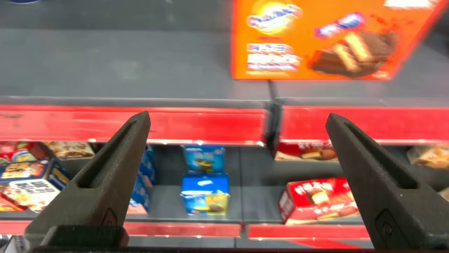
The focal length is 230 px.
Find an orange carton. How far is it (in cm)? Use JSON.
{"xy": [319, 39], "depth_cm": 22.2}
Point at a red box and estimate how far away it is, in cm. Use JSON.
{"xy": [319, 198], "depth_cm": 48.8}
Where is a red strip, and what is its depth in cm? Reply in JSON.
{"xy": [175, 120], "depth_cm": 24.0}
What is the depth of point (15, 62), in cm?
28.3
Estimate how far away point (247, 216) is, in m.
0.583
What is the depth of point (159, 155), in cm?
67.7
